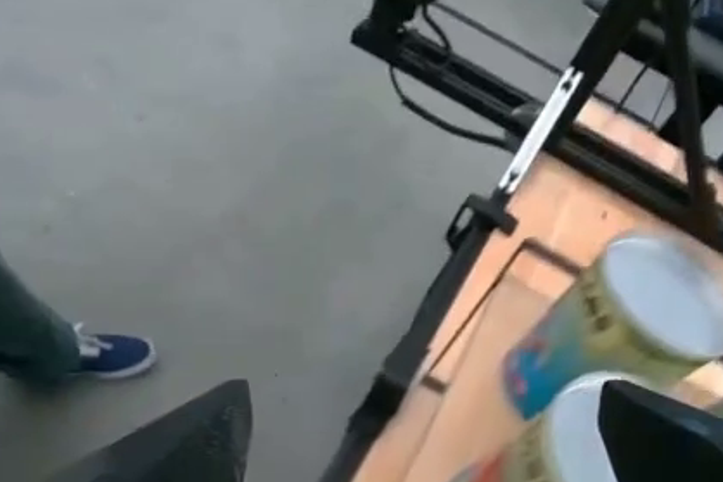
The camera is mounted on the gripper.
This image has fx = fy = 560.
**Question:** Is the gripper's right side, from the camera's view, the side facing the blue-and-cream can at (x=646, y=318)?
**Answer:** yes

**Question:** Suppose the robot wants the blue-and-cream can at (x=646, y=318) dead centre in its view. Should it rotate the camera left or right?
**Answer:** right

